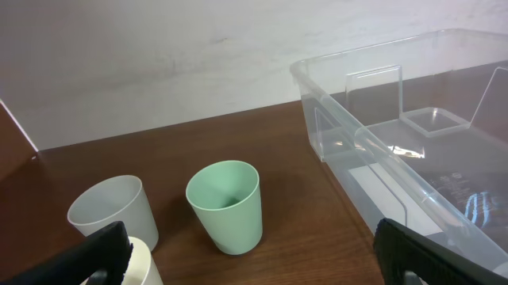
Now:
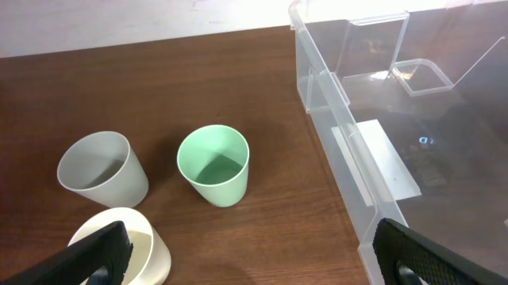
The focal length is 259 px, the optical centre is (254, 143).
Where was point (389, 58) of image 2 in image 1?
[395, 108]
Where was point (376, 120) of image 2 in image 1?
hidden
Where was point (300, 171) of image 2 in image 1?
[321, 214]
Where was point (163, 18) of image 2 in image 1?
[188, 103]
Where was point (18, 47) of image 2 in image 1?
[68, 137]
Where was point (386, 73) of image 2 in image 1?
[397, 121]
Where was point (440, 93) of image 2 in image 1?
[459, 131]
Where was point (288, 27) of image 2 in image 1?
[298, 101]
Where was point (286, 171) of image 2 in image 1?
[305, 215]
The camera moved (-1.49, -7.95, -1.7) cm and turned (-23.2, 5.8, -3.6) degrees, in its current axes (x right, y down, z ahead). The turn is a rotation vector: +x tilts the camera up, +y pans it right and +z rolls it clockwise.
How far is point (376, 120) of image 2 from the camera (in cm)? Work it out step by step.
Match in image 1: hidden, so can't triangulate
Depth ≈ 38.7 cm
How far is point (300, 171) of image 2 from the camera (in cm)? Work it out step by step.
Match in image 1: (321, 214)
Lens distortion: small
Corrected for the turn = (321, 214) rotated by (23.2, -5.8, 3.6) degrees = (291, 110)
Parallax in y = 110 - 171 = -61 px
Pixels from centre = 110 - 143 = -33 px
Depth = (focal length * move down - pixels from centre * move ahead) / parallax = (259 * (-7.95) - (-33) * (-1.7)) / (-61) = (-2059.05 - 56.1) / (-61) = -2115.15 / (-61) = 34.7 cm
